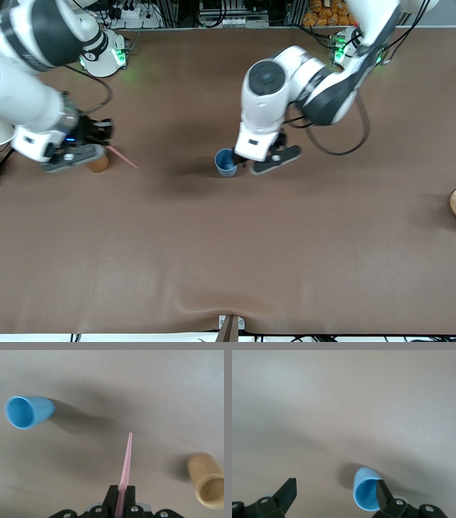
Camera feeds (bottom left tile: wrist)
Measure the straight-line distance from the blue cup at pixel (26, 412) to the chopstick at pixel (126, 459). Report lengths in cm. It comes to 39.9 cm.
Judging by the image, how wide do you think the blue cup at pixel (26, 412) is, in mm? The blue cup at pixel (26, 412): about 75 mm.
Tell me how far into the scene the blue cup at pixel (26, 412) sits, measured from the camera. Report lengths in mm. The depth is 478 mm.
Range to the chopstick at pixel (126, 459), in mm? The chopstick at pixel (126, 459) sits about 209 mm away.
